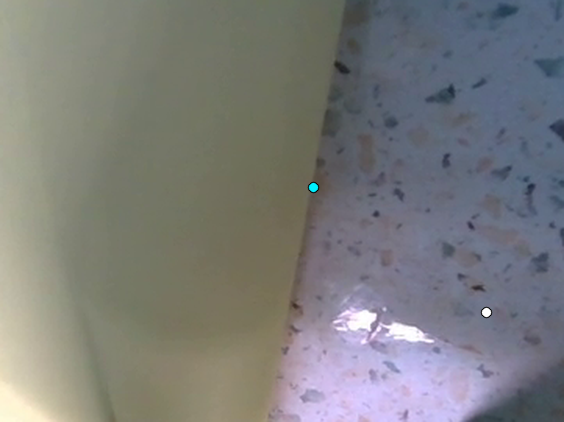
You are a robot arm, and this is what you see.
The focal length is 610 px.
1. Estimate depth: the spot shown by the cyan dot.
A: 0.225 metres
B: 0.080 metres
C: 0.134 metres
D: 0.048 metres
B: 0.080 metres
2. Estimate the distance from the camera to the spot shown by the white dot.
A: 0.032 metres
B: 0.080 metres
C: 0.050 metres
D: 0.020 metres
B: 0.080 metres
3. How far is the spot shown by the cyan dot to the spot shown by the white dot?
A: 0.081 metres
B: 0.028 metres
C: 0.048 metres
B: 0.028 metres
